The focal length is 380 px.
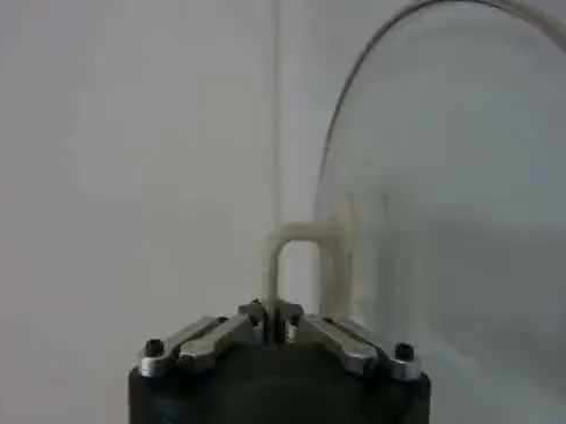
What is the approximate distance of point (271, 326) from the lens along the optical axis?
17.8 cm

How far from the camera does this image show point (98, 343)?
0.477 meters

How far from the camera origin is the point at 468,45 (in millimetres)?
175

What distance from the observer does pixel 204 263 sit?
49.8 cm

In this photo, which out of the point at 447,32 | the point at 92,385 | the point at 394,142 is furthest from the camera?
the point at 92,385

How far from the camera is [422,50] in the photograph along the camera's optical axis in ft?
0.678

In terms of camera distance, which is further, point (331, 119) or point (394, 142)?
point (331, 119)

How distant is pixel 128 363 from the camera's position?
0.492 metres

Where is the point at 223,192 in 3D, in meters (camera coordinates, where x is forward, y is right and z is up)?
(0.489, -0.079, 0.025)

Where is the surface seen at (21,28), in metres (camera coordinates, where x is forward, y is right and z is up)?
(0.399, -0.293, 0.206)

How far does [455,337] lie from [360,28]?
0.211 metres

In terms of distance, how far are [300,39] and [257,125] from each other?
118mm

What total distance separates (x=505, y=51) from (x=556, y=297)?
9.6 cm

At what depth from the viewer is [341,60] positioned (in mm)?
310

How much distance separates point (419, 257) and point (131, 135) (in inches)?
14.37

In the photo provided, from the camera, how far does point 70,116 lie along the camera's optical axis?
427 mm

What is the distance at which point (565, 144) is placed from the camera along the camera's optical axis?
13.7 centimetres

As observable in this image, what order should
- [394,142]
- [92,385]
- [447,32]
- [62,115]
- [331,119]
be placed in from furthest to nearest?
[92,385], [62,115], [331,119], [394,142], [447,32]

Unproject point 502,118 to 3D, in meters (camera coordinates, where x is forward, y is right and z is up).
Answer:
(0.160, 0.088, 0.038)

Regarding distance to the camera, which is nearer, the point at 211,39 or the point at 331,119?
the point at 331,119

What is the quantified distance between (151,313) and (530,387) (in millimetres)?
433

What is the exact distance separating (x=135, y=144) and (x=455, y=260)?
0.384 metres

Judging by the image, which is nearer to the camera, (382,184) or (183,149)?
(382,184)
